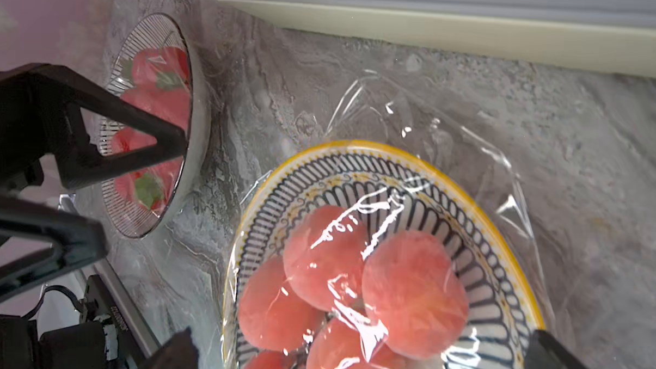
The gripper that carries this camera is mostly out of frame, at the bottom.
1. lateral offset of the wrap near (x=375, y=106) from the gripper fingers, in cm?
1.1 cm right
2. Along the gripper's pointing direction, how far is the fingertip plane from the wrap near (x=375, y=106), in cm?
15.5 cm
